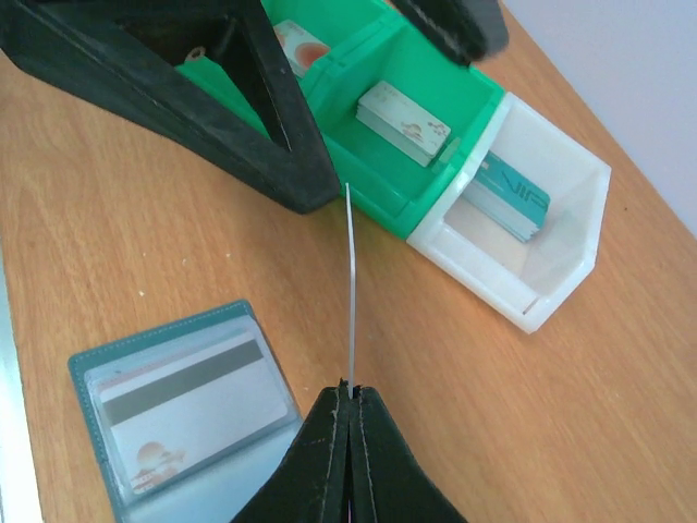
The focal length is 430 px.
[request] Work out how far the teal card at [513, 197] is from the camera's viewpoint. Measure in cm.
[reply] It's about 40.2 centimetres away.
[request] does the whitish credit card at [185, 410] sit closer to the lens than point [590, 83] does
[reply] Yes
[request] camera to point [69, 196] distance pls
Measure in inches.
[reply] Roughly 10.9 inches from the viewpoint.
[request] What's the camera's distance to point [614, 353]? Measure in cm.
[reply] It's roughly 38.5 centimetres from the lens.
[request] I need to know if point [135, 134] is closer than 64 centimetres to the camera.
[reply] Yes
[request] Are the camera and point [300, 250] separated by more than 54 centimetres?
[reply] No
